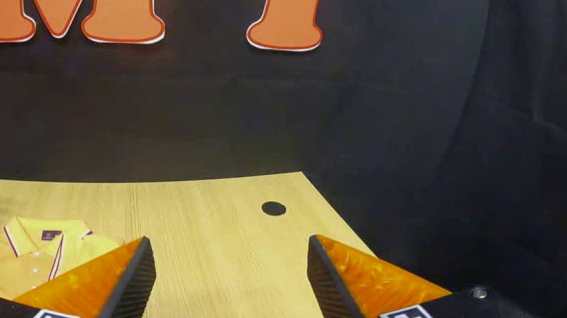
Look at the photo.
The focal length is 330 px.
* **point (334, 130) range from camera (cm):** 81.2
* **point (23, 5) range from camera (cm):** 35.0
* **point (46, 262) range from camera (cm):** 39.9
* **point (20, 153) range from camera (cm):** 53.5
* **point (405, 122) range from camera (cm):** 88.2
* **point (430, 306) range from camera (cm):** 8.6
